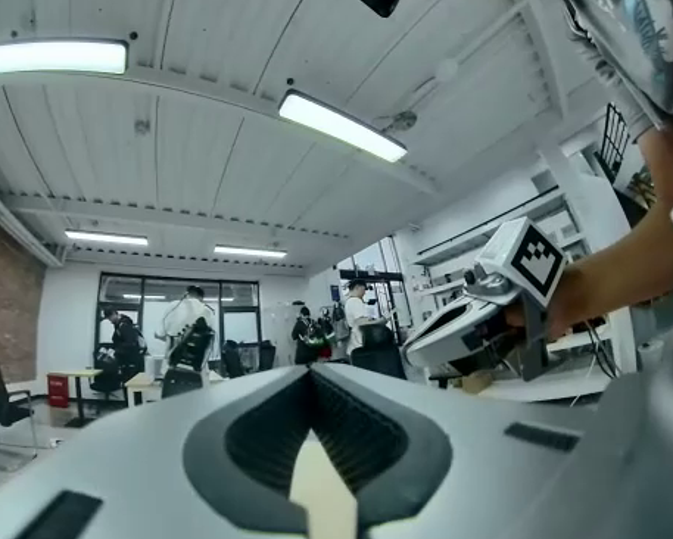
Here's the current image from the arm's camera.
Q1. between the surface at [178, 236] and the surface at [189, 77] which is further from camera
A1. surface at [178, 236]

Q2. From where the camera sits, does the surface at [136, 140] lie nearer than the surface at [339, 248]? Return a boolean.
A2. true

Q3. Tell me the distance between the camera and the surface at [193, 86]. [metres] Just the number.
A3. 1.06

Q4. How far off is the surface at [454, 125] from whoever took this picture? [metres] Just the number.
A4. 2.04

Q5. What is the Euclidean distance between the surface at [193, 86] and the surface at [339, 248]? [metres] Just the number.
A5. 3.94

Q6. How far is the surface at [448, 78] from me, looking through this camera? [metres] Just the number.
A6. 1.24

Q7. How far is the surface at [454, 125] away from the surface at [189, 77]? [metres] Just the number.
A7. 2.56

